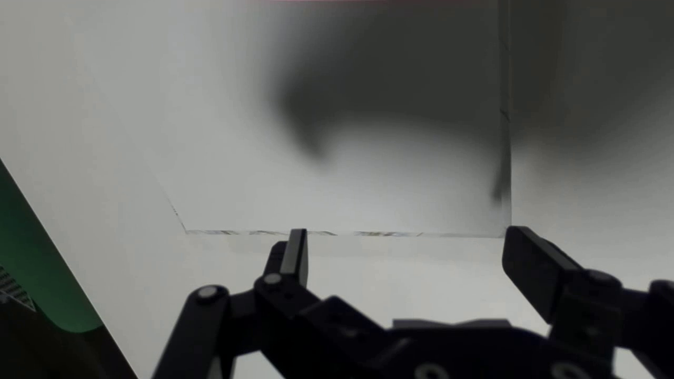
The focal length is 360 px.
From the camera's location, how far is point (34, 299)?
438 millimetres

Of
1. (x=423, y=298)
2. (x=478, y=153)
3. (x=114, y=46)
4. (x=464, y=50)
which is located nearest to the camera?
(x=464, y=50)

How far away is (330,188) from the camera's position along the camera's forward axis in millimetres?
221

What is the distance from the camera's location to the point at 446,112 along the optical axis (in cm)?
16.8

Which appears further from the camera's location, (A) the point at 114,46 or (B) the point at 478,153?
(A) the point at 114,46

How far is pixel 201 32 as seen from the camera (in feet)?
0.63

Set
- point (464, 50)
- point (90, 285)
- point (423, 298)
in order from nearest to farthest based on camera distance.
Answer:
point (464, 50), point (423, 298), point (90, 285)

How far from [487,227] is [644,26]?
11.2cm

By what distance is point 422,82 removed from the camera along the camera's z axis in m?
0.17

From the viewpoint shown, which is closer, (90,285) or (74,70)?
(74,70)

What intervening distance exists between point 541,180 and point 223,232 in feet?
0.71

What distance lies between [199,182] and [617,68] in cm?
24.8

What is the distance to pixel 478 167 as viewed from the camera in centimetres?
17.8

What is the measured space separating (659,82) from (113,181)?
1.263 feet

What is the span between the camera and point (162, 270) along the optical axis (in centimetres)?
36.8

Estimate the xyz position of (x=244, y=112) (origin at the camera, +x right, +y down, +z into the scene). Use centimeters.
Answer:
(-5.1, -4.5, 21.2)

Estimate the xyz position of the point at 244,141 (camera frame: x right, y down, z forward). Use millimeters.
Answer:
(-54, -30, 224)

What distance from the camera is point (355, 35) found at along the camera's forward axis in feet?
0.54

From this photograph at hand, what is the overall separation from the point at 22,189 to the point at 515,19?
475 mm

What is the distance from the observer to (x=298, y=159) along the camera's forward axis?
217 mm

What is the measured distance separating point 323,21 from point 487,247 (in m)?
0.17

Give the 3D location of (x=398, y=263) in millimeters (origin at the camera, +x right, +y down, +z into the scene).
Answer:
(49, 55, 263)

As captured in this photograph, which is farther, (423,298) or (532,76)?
(423,298)
